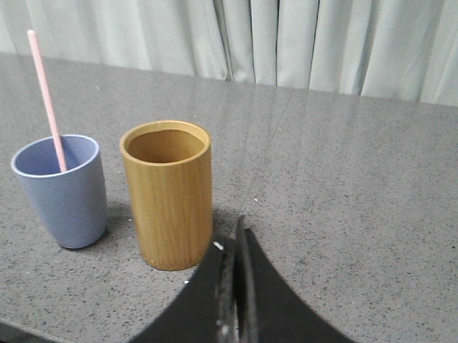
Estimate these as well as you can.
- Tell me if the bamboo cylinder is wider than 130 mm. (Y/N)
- N
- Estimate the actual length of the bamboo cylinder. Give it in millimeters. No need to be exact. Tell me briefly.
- 152 mm or so.
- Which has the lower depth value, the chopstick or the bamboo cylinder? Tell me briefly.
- The bamboo cylinder is closer.
